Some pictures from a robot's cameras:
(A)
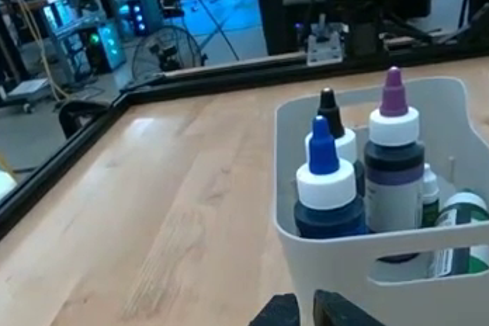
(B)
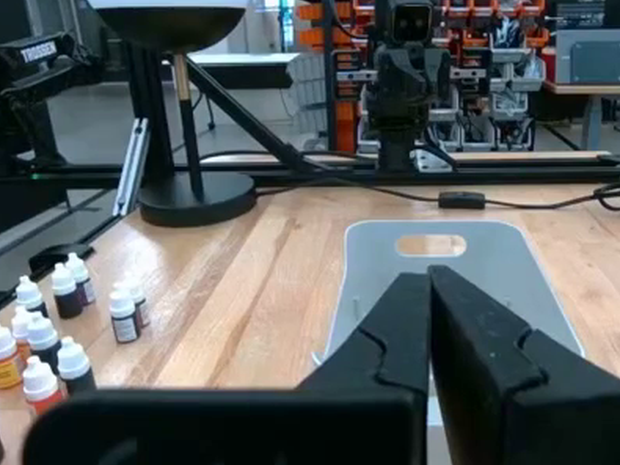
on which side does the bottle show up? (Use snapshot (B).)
Left.
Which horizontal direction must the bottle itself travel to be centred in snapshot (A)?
Left.
